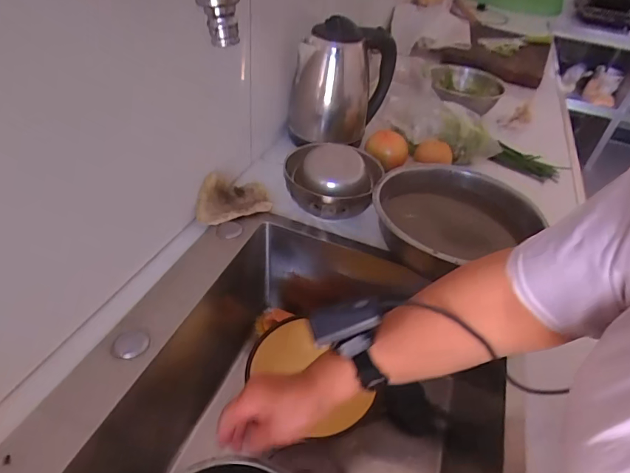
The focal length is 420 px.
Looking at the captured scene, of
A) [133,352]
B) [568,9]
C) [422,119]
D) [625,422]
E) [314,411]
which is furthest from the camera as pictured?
[568,9]

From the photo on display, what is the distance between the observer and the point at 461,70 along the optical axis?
995 mm

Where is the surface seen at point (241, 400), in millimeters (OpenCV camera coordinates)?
(-73, 164, 427)

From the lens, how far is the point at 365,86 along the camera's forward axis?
885mm

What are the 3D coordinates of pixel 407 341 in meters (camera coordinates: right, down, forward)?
(0.085, 0.096, 0.390)

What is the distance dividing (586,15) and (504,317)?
2.147 m

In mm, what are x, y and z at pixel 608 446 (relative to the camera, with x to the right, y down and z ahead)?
(157, 112, 222)

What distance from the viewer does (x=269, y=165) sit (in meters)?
0.768

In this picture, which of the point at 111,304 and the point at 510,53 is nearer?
the point at 111,304

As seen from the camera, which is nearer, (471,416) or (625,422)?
(625,422)

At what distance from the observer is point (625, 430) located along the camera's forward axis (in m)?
0.215

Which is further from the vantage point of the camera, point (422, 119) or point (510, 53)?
point (510, 53)

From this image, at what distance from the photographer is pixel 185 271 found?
0.552m

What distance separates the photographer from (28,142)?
1.624 ft

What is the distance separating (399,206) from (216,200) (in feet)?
0.930

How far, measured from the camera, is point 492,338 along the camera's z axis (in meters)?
0.376

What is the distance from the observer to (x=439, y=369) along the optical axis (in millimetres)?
401

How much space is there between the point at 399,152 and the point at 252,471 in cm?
55.9

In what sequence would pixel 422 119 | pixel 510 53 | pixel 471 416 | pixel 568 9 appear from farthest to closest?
pixel 568 9, pixel 510 53, pixel 422 119, pixel 471 416

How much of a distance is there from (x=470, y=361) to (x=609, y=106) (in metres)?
2.229

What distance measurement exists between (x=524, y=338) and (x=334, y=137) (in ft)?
1.880

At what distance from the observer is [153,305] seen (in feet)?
1.671

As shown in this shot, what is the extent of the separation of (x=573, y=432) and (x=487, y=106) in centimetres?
82.9
